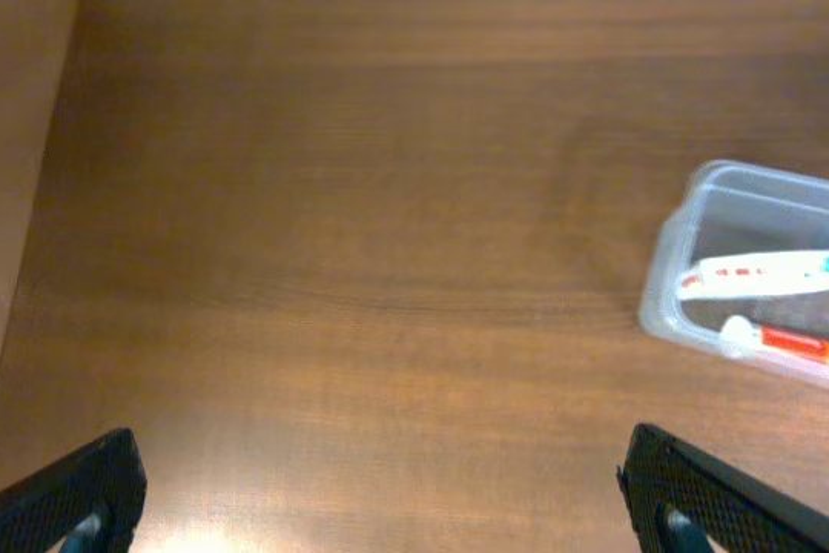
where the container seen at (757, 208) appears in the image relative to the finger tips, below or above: above
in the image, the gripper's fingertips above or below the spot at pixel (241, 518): above
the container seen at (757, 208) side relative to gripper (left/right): right
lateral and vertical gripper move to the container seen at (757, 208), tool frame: right by 11.8 in, then down by 2.1 in
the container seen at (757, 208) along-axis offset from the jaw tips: 12.5 in
